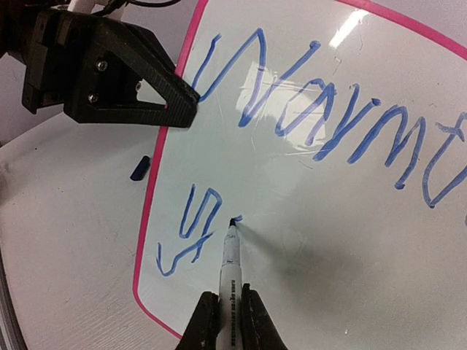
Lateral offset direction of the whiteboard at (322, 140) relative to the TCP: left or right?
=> right
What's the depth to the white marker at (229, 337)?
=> about 0.073 m
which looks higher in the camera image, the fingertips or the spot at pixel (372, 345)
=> the fingertips
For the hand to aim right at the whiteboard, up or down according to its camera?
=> up
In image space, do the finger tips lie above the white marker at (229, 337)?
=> yes
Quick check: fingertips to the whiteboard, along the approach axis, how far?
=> about 0.046 m
